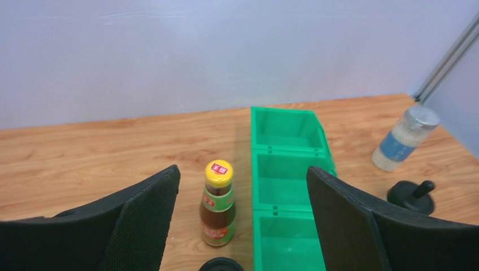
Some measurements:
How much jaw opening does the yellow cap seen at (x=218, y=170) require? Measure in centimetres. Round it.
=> 3 centimetres
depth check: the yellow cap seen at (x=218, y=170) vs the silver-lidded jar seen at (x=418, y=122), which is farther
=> The silver-lidded jar
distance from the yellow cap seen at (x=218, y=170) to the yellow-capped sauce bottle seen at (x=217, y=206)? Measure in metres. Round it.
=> 0.05 metres
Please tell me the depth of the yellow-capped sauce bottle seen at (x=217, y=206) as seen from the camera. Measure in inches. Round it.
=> 12 inches
